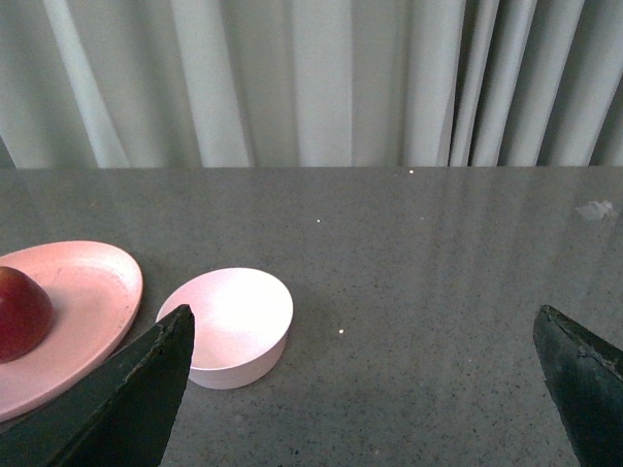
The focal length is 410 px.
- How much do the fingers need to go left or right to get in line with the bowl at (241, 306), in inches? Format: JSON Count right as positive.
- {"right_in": -3.9}
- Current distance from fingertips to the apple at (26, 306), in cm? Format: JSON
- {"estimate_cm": 39.4}
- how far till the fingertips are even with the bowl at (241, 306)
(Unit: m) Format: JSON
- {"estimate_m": 0.247}
